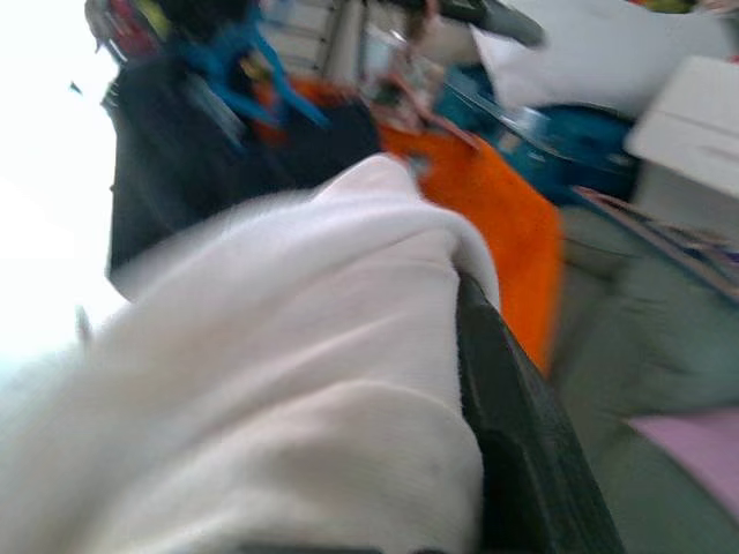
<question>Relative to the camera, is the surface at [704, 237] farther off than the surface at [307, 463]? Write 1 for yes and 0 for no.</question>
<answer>1</answer>
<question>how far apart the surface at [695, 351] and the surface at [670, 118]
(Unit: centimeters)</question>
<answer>43.5cm</answer>
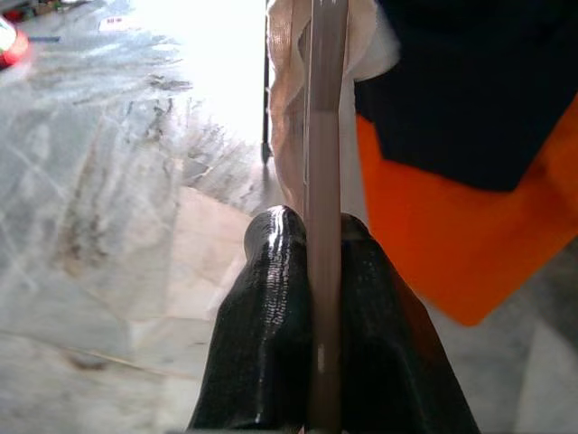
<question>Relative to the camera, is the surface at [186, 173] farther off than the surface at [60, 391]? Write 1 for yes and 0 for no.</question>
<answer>1</answer>
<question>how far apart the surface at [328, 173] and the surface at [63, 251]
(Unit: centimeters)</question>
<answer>100.7cm</answer>
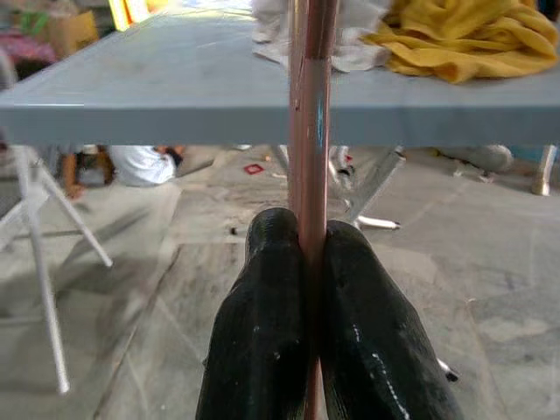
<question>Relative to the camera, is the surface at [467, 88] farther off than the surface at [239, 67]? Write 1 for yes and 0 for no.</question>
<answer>0</answer>
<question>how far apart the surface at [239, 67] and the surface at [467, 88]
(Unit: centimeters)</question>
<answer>25.2cm</answer>
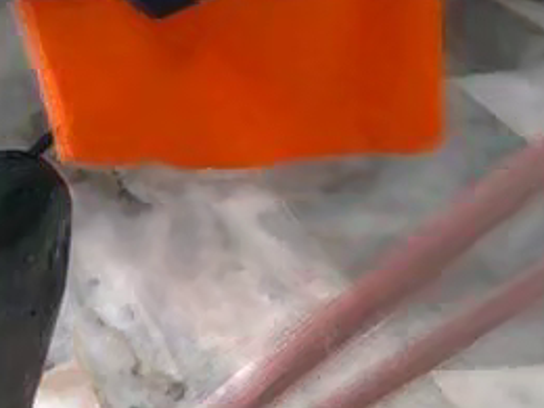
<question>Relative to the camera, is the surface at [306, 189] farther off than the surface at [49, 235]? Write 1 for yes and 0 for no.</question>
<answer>1</answer>
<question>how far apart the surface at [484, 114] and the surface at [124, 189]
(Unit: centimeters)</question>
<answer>47.6cm</answer>
